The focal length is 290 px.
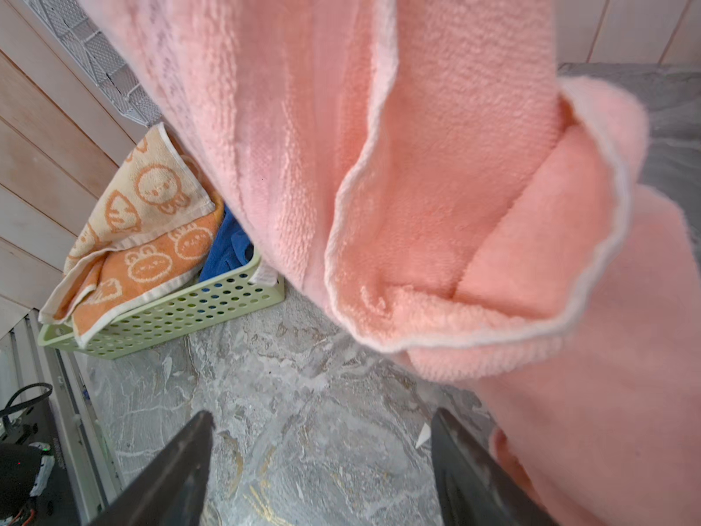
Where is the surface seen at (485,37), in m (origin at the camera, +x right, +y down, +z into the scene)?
(0.033, -0.052, 0.075)

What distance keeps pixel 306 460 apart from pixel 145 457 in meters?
0.18

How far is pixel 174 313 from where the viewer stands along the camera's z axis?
1.025ft

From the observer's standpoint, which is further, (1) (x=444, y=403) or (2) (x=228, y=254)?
(2) (x=228, y=254)

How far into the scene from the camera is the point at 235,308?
330mm

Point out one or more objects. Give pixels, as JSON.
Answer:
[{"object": "pink towel", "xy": [420, 181]}]

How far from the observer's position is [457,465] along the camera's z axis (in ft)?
0.26

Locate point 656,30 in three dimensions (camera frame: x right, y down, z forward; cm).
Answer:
(34.9, -25.0, 37.2)

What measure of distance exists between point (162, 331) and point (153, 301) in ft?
0.15

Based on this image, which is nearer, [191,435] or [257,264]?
[191,435]

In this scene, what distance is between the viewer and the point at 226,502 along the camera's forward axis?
24.9cm

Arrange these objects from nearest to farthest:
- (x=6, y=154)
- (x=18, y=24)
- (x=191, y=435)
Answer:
(x=191, y=435) → (x=18, y=24) → (x=6, y=154)

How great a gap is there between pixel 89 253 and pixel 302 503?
35.8 centimetres

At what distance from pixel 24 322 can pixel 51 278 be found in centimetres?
8.1

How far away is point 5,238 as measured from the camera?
0.42 metres

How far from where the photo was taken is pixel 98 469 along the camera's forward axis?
0.30 meters

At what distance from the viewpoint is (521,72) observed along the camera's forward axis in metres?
0.08

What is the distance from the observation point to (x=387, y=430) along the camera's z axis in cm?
25.0
